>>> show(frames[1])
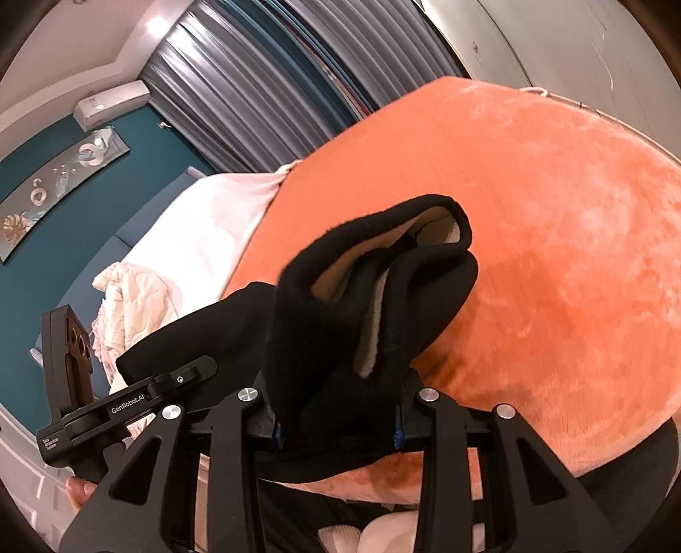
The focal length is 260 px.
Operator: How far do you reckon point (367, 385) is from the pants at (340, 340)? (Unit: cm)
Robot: 1.7 cm
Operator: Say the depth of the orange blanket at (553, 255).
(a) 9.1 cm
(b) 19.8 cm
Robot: (b)
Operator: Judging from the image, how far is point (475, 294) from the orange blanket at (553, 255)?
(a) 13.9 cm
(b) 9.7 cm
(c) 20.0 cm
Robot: (b)
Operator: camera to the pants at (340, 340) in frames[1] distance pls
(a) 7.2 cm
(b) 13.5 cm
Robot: (a)
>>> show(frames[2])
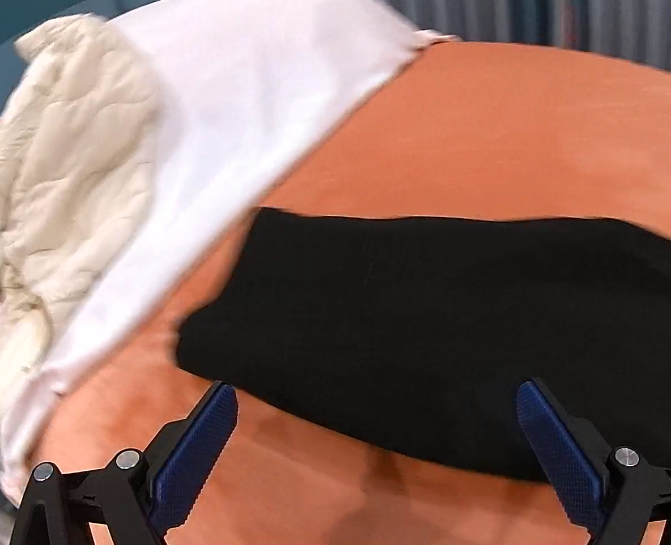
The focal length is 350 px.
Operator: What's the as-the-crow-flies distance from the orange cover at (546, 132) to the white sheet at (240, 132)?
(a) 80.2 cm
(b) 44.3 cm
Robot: (b)
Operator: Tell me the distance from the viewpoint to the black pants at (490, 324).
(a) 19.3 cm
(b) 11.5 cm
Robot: (a)
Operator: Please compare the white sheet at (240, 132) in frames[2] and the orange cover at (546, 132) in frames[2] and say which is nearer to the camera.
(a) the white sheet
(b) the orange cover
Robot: (b)
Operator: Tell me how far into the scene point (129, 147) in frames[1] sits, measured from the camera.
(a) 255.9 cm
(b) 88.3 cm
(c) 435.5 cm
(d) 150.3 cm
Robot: (d)
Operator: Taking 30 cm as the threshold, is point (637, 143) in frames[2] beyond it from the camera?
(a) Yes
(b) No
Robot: (a)
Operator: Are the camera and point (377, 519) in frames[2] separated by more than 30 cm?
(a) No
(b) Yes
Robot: (a)
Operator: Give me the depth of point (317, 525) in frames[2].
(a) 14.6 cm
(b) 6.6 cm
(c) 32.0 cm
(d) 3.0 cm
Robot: (a)
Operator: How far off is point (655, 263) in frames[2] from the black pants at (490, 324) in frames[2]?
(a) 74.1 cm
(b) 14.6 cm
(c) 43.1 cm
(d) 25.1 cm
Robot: (b)
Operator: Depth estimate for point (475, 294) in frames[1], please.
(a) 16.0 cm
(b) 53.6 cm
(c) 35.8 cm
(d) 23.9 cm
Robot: (d)
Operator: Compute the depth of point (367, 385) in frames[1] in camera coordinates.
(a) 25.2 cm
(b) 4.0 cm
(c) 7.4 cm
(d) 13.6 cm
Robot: (c)
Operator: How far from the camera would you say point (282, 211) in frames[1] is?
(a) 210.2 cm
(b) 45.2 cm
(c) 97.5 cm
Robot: (c)
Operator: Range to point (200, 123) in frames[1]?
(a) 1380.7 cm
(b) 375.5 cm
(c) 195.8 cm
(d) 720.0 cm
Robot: (c)
